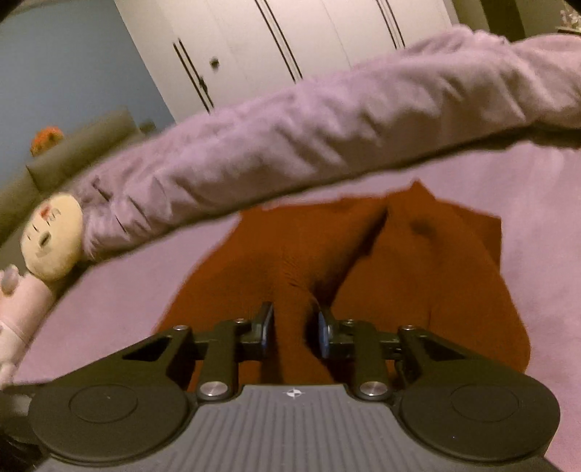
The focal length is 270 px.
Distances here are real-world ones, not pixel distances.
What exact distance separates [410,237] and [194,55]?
2.361 metres

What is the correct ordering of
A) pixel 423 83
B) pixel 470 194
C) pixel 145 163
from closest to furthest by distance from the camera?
pixel 470 194 → pixel 423 83 → pixel 145 163

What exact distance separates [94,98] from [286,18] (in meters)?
1.521

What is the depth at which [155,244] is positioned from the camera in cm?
51.0

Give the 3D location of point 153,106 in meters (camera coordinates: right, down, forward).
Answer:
(-1.241, -1.227, 1.926)

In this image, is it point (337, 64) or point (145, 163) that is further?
point (337, 64)

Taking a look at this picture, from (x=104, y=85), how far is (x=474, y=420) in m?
2.455

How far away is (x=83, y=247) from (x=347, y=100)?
0.728 meters

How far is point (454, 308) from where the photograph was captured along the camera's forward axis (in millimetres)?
125

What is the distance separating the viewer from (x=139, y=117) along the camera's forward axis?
1.787 meters

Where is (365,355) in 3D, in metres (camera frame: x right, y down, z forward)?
(0.021, 0.032, 0.074)

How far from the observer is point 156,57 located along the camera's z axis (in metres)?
1.751

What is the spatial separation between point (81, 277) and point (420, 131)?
859 mm

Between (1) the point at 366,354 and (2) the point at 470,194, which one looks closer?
(1) the point at 366,354

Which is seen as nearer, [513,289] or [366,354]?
[366,354]

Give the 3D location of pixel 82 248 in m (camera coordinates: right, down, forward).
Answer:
(-0.583, 0.006, 0.580)

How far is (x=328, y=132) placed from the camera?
0.344 m

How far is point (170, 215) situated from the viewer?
1.609 ft

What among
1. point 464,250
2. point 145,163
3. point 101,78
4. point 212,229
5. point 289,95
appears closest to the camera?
point 464,250

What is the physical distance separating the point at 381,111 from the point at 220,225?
30.6cm

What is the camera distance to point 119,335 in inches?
12.33

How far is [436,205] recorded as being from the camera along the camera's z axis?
0.590 feet

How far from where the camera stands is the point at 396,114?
0.300m
